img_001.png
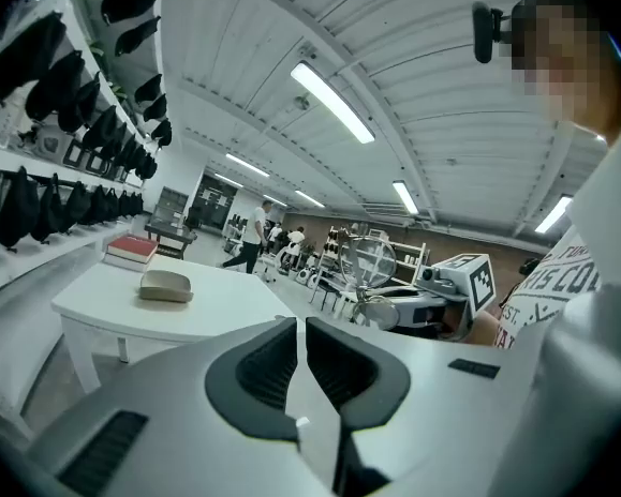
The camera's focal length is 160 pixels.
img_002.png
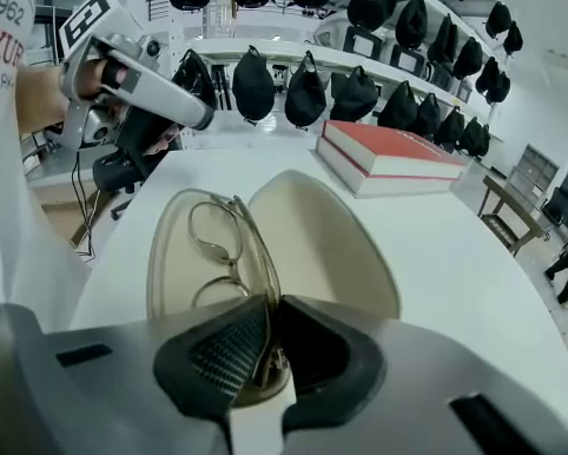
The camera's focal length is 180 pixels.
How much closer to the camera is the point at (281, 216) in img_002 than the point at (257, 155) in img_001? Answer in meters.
3.51 m.

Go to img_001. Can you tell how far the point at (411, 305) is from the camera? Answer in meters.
0.17 m.

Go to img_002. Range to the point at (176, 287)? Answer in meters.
0.14 m.

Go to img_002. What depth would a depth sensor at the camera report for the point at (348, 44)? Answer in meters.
0.52 m.

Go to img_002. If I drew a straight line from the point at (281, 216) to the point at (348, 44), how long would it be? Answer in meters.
0.90 m.

